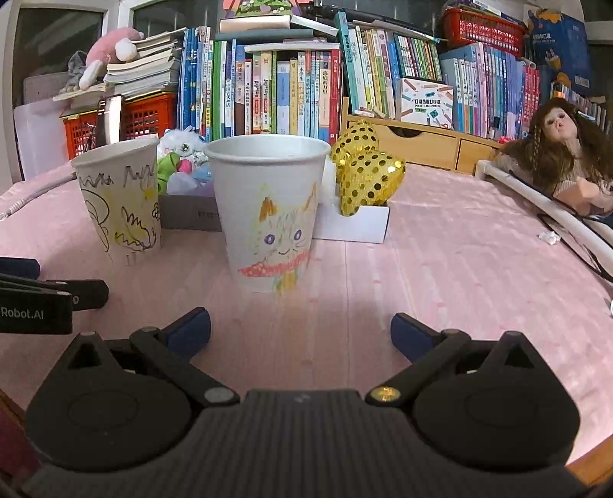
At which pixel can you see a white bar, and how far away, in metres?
(543, 207), 0.298 metres

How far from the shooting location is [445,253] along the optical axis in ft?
0.768

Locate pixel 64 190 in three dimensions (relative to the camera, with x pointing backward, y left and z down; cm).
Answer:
(-36.0, 41.6, -9.3)

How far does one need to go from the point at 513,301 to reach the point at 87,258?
354 mm

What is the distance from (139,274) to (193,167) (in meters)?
0.183

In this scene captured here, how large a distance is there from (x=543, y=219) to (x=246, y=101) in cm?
60.6

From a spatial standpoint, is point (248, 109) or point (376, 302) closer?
point (376, 302)

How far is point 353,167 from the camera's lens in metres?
0.242

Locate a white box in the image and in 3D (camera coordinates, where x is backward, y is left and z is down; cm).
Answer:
[356, 226], at (-23.7, -4.4, -1.5)

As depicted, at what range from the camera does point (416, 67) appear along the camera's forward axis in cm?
51.0

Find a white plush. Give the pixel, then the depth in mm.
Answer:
(179, 141), 333 mm

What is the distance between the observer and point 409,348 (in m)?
0.115

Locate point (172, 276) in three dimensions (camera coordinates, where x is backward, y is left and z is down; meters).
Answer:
(-0.188, 0.094, 0.023)

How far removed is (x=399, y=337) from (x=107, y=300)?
18.3 centimetres

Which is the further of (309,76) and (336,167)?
(309,76)

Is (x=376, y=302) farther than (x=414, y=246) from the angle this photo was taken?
No

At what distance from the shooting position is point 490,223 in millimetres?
297

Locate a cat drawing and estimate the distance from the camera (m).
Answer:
(267, 214), 0.148 m

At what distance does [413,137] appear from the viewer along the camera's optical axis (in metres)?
0.516

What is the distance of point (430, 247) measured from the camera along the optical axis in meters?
0.242

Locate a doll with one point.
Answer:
[563, 153]

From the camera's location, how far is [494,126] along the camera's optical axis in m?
0.491
